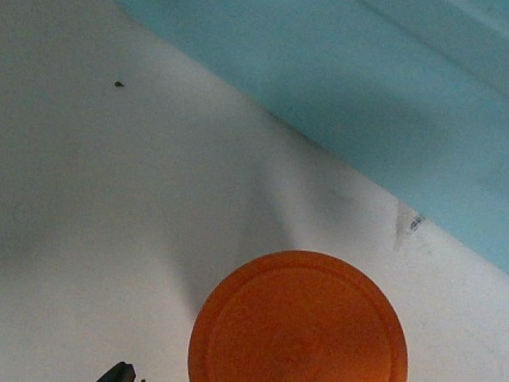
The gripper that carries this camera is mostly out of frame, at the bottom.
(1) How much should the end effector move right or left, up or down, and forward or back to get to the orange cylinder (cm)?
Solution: left: 0.2 centimeters, up: 0.1 centimeters and back: 0.1 centimeters
